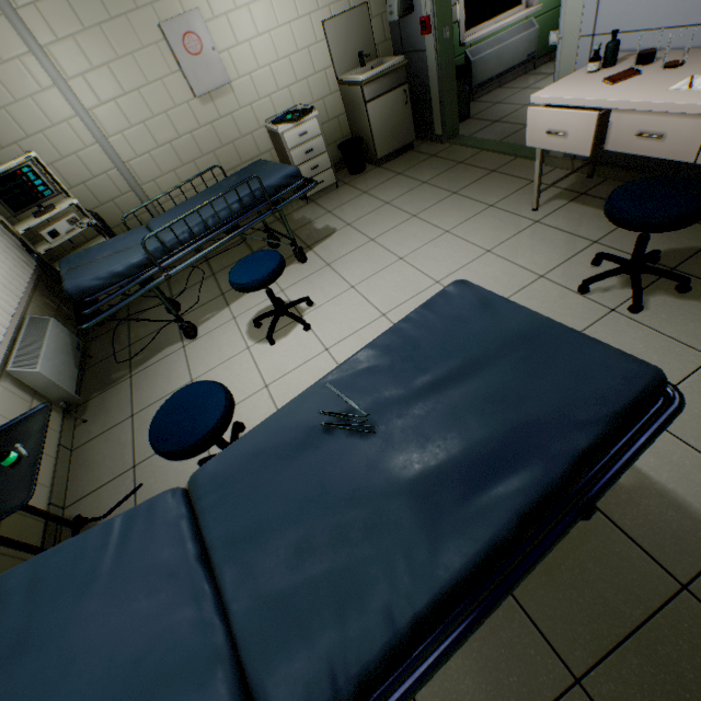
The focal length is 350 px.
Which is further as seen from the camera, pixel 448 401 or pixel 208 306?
pixel 208 306

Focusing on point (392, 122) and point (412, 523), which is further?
point (392, 122)

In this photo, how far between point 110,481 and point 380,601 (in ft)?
7.49

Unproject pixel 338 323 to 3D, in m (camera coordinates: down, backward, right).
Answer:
(-0.21, -2.71, -0.09)

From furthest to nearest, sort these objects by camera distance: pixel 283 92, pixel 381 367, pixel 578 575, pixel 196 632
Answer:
pixel 283 92
pixel 578 575
pixel 381 367
pixel 196 632

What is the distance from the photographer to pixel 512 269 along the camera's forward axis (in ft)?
8.38

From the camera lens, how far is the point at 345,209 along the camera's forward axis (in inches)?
158

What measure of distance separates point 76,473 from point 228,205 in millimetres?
2213

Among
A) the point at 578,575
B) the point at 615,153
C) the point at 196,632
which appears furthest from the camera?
the point at 615,153

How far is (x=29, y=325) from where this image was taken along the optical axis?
284 centimetres

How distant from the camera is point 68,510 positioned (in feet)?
7.36

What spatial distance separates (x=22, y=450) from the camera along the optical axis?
1.57 meters

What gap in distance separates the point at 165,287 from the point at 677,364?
444 cm

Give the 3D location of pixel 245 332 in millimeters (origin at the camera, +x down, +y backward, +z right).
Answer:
(-154, -2982, -890)

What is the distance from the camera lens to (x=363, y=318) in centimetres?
267

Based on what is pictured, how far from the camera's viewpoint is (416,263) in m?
2.94

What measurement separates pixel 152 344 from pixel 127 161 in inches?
83.7

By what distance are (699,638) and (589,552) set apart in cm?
34

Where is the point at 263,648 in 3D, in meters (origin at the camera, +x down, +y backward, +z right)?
(0.65, -0.76, -0.19)

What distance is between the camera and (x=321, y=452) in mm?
1057

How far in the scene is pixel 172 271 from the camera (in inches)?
105

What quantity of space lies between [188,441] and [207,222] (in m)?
1.83

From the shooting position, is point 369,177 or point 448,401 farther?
point 369,177
